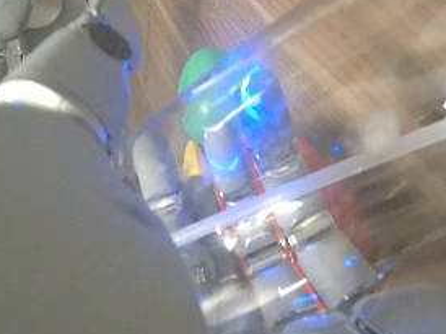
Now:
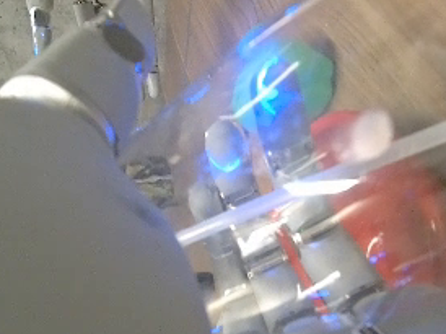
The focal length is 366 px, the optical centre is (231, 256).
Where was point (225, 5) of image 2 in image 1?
[179, 35]
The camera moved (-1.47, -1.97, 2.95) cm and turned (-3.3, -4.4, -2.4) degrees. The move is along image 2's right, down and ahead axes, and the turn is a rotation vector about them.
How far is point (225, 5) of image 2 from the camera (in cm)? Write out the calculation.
In image 1: (179, 35)
Lens distortion: small, but non-square pixels can throw off triangulation
Estimated depth ≈ 49.7 cm
